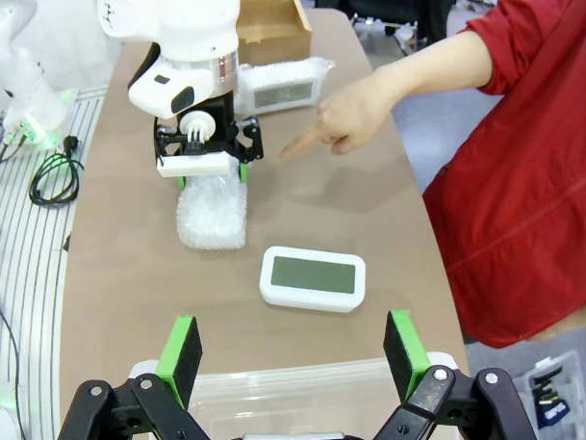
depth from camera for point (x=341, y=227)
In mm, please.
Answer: 537 millimetres
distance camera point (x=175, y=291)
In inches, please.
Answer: 18.7 inches
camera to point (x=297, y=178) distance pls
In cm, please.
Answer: 57.7 centimetres
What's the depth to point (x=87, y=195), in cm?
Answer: 54.4 centimetres
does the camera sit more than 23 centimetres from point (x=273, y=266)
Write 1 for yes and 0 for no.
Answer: 1
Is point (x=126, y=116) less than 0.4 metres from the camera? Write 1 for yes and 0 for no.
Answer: 0
